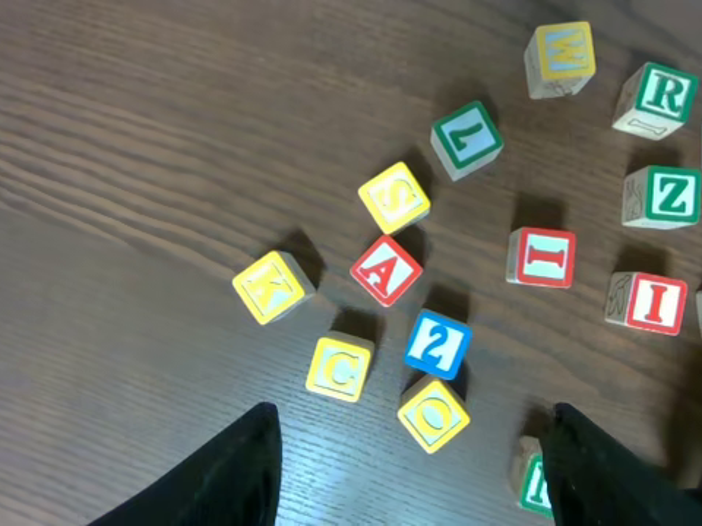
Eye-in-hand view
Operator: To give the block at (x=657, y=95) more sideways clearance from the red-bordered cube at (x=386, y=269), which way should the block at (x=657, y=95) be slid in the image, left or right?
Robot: right
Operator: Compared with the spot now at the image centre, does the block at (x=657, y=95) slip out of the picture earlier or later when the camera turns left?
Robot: earlier
